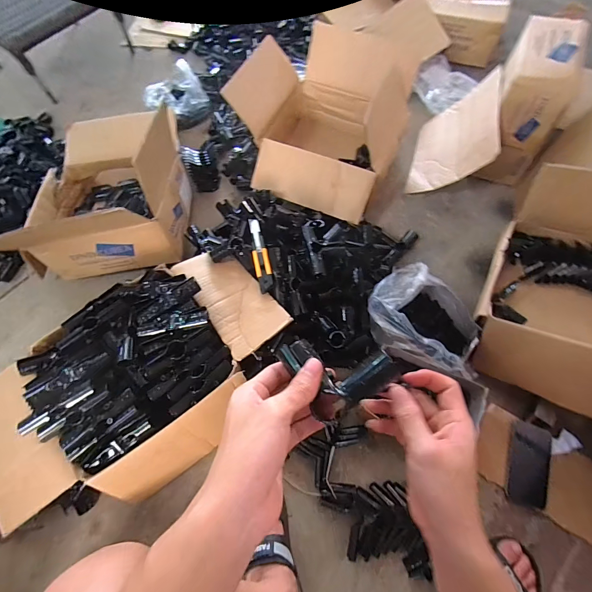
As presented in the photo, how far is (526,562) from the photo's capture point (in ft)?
1.843

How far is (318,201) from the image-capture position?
86.7 cm

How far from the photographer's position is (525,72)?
0.764 meters

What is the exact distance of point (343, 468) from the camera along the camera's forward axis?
2.176 ft

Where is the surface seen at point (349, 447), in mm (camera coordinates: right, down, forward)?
(109, 307, 670)

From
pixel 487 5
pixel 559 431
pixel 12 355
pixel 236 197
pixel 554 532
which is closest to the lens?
pixel 554 532

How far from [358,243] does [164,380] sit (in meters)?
0.545

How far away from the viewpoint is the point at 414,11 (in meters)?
1.115

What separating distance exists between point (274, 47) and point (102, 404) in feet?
3.099

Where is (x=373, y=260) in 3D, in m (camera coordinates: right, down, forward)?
(0.175, -0.080, 0.748)

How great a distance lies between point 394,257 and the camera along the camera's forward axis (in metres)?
0.850

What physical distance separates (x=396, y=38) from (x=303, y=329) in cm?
110.4

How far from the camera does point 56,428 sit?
21.58 inches

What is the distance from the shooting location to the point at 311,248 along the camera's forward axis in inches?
27.98

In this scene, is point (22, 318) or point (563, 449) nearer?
point (563, 449)

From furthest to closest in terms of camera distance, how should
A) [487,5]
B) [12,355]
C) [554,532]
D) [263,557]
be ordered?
1. [487,5]
2. [12,355]
3. [554,532]
4. [263,557]

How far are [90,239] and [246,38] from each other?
106.7cm

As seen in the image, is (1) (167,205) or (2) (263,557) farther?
(1) (167,205)

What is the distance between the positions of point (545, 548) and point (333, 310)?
57.4 centimetres

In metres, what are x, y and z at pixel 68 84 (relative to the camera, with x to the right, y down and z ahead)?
(-0.956, -0.885, 1.392)

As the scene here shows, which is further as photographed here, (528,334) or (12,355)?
(12,355)

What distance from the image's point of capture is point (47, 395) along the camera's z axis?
1.785 feet

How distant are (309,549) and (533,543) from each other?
402 millimetres
